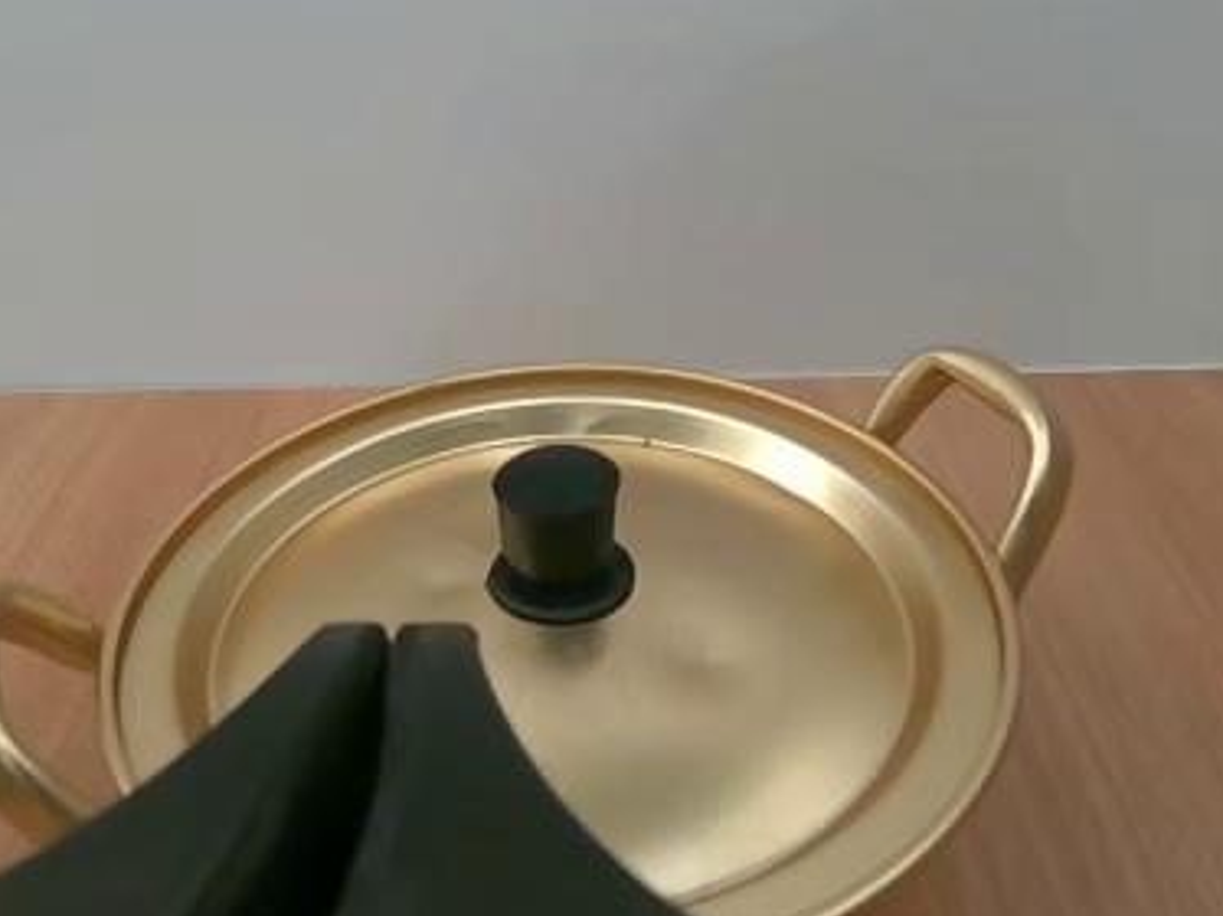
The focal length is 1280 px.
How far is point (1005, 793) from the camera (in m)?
0.281
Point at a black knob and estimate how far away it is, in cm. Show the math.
Location: (564, 570)
Endpoints: (560, 446), (560, 623)
Span in the image = 623 - 446 = 177 px
True span ≈ 3.1 cm
Depth = focal length * true span / span in the image = 1280 * 3.1 / 177 = 22.4 cm
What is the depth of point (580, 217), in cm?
42.1
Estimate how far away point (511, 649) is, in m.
0.218
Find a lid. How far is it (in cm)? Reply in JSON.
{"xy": [747, 633], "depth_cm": 22.0}
